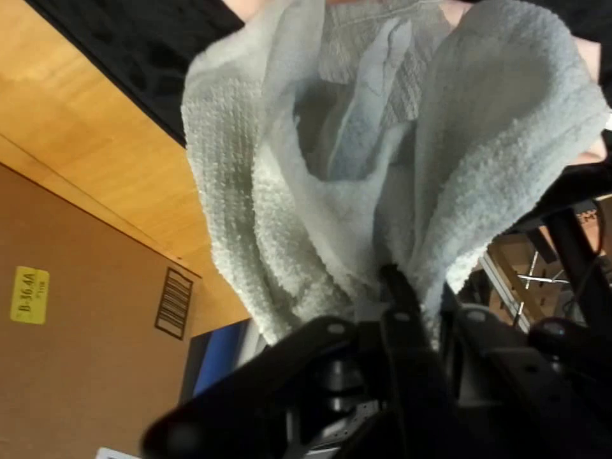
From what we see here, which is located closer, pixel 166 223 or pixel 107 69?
pixel 107 69

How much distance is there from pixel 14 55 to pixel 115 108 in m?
0.074

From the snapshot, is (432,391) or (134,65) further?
(134,65)

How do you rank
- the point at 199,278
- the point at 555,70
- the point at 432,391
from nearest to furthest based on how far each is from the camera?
1. the point at 432,391
2. the point at 555,70
3. the point at 199,278

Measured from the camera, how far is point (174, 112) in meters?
0.391

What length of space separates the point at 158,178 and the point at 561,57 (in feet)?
1.252

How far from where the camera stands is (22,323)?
38.9 centimetres

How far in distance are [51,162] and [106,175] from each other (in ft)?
0.153

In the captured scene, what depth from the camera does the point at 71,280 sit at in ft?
1.439

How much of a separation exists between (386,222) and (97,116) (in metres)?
0.326

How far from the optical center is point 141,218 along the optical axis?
1.625 feet

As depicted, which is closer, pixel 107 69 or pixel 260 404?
pixel 260 404

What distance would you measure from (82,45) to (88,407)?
0.947 feet

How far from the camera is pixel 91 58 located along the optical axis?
13.98 inches

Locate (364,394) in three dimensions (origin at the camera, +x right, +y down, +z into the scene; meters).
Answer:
(0.015, 0.044, 0.123)

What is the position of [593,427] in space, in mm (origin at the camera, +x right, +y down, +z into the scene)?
(48, 33, 76)

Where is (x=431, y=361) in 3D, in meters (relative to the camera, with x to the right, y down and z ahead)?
(0.027, 0.028, 0.098)

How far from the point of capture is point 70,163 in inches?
17.27

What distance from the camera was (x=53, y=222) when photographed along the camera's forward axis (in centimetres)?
45.0

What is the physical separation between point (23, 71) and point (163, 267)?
241 millimetres

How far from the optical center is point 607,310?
14.07 inches

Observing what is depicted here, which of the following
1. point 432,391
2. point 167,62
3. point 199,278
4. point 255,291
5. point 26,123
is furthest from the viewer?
point 199,278

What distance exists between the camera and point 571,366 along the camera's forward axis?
0.359 ft
